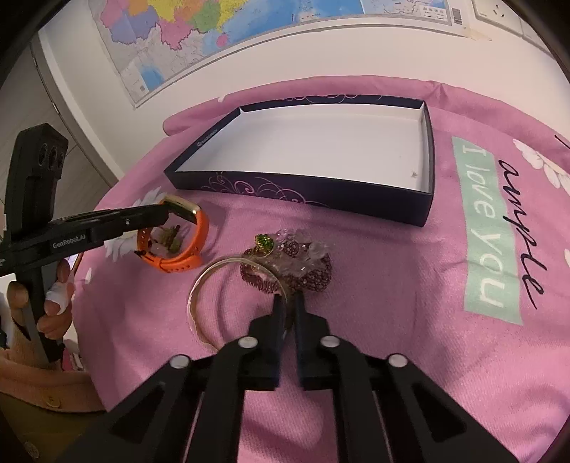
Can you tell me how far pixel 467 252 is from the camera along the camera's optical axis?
0.11 metres

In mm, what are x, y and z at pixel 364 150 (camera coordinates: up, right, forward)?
(97, 79, 197)

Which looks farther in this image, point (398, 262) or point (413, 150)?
point (413, 150)

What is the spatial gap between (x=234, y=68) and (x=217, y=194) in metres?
0.34

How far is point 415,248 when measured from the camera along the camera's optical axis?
12.6 centimetres

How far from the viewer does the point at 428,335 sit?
0.09 metres

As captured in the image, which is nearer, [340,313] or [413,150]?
[340,313]

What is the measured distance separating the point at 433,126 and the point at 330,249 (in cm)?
21.3

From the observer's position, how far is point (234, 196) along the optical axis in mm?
213

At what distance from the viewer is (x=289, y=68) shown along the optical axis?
0.30 m

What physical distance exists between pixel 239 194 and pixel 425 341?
20.0 centimetres

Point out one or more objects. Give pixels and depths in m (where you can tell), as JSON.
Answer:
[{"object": "green-stone ring", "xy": [264, 243]}, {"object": "bangle", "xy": [203, 285]}, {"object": "dark box", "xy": [303, 194], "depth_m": 0.167}]

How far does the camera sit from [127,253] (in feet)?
0.72

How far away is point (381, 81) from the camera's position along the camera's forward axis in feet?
0.79

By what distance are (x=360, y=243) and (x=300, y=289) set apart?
5.2 centimetres

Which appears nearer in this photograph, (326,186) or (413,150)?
(326,186)

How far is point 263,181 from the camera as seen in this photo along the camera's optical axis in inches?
6.86

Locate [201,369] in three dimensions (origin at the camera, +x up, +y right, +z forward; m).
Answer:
(-0.046, -0.032, 0.068)
